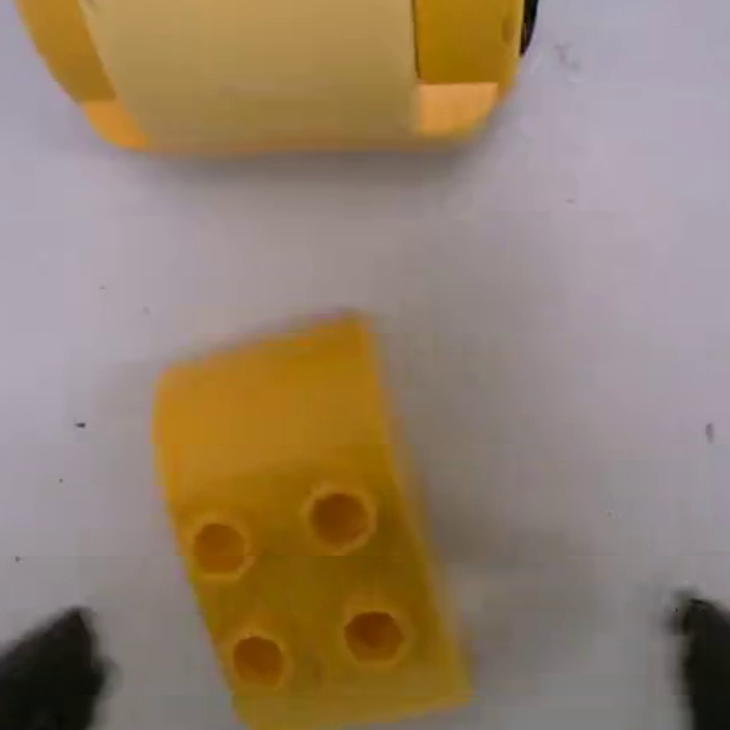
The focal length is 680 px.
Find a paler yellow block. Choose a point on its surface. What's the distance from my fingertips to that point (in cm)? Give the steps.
Where the fingertips would meet: at (389, 641), depth ≈ 9.5 cm
Paler yellow block: at (295, 514), depth ≈ 8.9 cm
Forward = object depth - fingertip depth = 8.9 - 9.5 = -0.6 cm
Right of the fingertips ≈ -1.2 cm
Down from the fingertips ≈ -1.9 cm
Distance = √(forward² + right² + down²) = √((-0.6)² + (-1.2)² + (-1.9)²) = 2.3 cm
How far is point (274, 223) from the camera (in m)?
0.104
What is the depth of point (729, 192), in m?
0.098
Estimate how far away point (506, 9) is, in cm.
7.3
